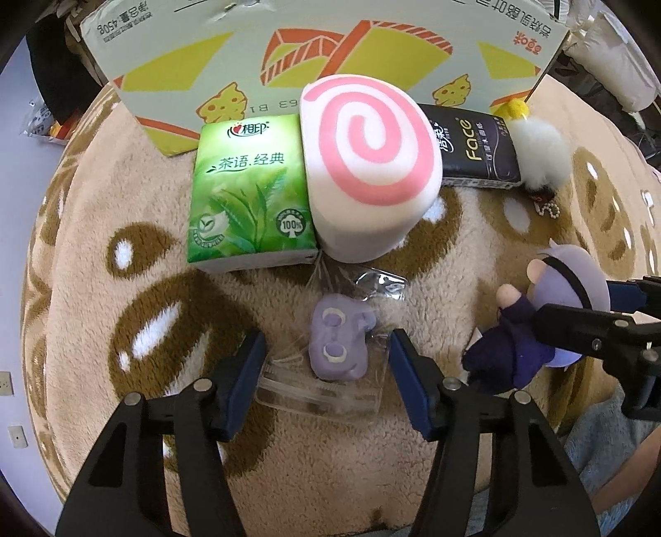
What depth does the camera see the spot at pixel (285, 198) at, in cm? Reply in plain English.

9.6cm or so.

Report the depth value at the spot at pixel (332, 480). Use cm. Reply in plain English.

That's 9.9cm.

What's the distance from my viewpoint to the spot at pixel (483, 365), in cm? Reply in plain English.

9.8cm from the camera.

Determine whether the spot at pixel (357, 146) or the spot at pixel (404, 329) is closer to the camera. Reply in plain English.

That would be the spot at pixel (357, 146).

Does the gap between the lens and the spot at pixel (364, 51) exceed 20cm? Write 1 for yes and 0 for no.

0

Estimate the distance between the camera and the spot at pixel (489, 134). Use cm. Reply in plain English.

It's about 10.7cm away.

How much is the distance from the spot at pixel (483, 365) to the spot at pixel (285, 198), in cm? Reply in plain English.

Straight line: 11.6cm.

